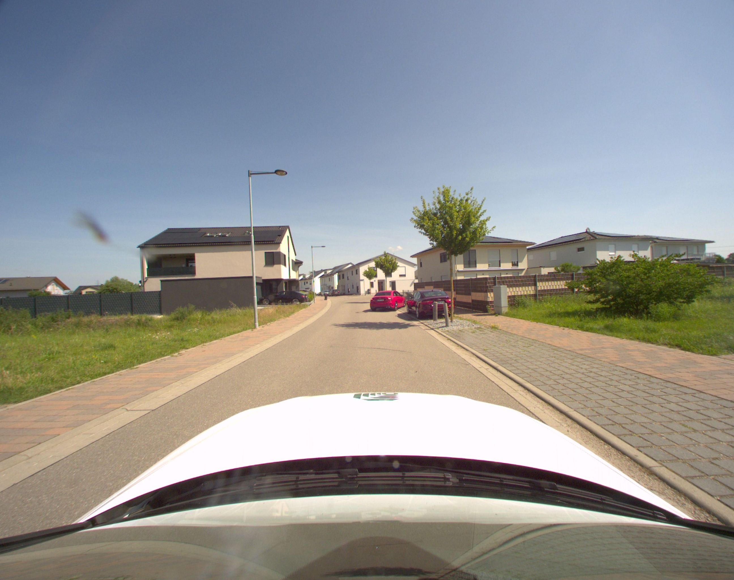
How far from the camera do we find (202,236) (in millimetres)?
29248

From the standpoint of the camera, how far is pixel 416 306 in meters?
14.2

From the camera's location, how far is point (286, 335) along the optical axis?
9.59m

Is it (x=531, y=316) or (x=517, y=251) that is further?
(x=517, y=251)

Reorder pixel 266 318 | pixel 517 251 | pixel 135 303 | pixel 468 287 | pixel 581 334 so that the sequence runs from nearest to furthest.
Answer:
pixel 581 334
pixel 266 318
pixel 468 287
pixel 135 303
pixel 517 251

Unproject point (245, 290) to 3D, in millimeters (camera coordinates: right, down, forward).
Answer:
(-11890, 212, 25676)

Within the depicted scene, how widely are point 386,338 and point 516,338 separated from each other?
144 inches

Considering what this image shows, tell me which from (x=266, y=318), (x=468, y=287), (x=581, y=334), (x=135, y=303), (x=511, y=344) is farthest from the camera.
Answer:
(x=135, y=303)

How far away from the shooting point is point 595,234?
33.4 m

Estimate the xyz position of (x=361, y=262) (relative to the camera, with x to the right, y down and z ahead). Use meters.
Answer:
(-2.54, -6.03, 64.93)

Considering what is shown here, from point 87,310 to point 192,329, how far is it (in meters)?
23.0

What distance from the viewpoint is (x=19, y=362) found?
243 inches

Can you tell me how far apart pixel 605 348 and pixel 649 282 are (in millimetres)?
5696

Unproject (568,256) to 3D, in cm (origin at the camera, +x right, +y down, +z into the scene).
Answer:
(2590, -415, 3616)

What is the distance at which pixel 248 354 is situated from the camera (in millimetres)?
6730

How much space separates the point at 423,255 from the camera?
125ft

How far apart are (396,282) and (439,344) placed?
46.6m

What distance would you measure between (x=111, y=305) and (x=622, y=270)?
35.4m

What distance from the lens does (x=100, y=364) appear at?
5.90 meters

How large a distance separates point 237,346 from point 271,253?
73.7 ft

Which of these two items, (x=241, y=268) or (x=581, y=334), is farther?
(x=241, y=268)

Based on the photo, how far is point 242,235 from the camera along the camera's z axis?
30.5m

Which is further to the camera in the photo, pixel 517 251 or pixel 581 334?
pixel 517 251
